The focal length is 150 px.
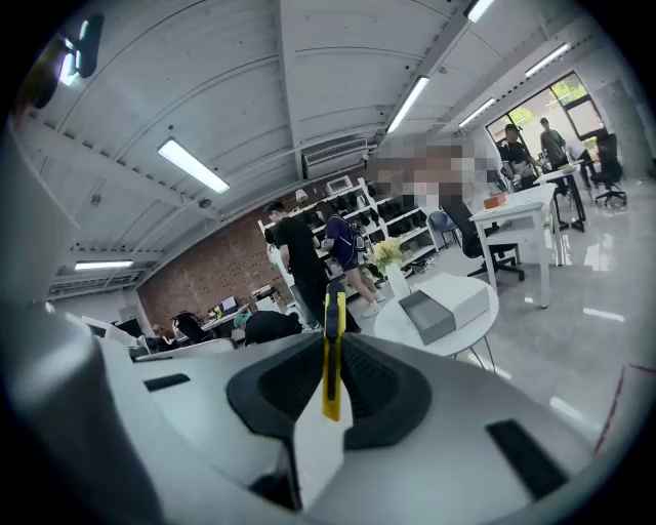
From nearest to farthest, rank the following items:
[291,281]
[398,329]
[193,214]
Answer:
[398,329] < [291,281] < [193,214]

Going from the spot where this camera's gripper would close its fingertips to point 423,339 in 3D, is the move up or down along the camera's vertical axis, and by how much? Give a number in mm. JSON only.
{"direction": "down", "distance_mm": 193}

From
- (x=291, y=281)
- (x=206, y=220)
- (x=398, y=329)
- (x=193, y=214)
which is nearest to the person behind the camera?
(x=398, y=329)

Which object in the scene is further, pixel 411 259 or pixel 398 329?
pixel 411 259

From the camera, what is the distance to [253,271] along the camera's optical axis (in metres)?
3.123

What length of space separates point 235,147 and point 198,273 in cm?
293.3

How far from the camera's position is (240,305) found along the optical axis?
3061 millimetres

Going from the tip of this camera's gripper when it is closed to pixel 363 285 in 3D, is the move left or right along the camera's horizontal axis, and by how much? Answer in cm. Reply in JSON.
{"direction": "right", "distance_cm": 44.3}

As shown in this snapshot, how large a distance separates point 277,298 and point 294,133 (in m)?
2.823

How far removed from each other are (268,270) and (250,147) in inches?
91.54

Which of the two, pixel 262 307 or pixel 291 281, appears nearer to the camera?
pixel 291 281

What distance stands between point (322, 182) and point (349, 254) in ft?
6.860

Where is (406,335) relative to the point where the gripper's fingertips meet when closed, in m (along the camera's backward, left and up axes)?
(-0.379, -0.272, -0.225)

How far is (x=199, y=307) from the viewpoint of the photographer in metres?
2.929

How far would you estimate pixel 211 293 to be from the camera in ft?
9.817

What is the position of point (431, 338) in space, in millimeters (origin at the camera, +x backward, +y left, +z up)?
(-387, -298, -244)

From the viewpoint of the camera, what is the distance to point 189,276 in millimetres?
2925

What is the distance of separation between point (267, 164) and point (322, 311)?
2.659 meters

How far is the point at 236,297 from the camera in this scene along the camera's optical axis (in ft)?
10.038

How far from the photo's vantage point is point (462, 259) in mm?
2035

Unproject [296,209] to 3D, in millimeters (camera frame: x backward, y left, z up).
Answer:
(-2636, 634, 865)

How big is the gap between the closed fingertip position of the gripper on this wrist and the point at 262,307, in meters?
2.978

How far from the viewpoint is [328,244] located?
77.54 inches

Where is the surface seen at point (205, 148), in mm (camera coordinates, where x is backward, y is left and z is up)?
(-1380, 1622, 1409)

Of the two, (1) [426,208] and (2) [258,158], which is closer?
(2) [258,158]

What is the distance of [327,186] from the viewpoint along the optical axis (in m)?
2.671

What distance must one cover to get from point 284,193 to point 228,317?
2.778m
